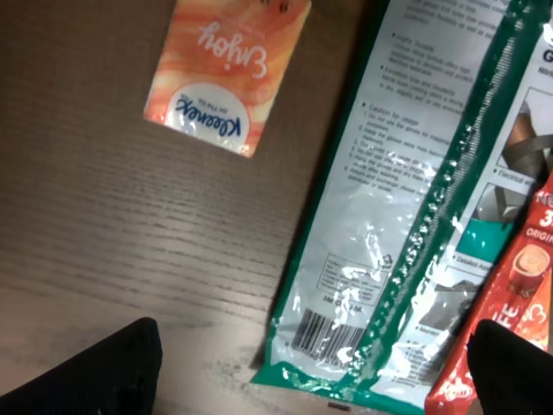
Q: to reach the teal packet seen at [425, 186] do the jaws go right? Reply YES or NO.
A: YES
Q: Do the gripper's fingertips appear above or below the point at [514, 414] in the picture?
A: above
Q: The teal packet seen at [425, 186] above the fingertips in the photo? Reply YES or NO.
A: YES
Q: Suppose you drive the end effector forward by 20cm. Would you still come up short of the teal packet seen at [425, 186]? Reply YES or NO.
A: NO
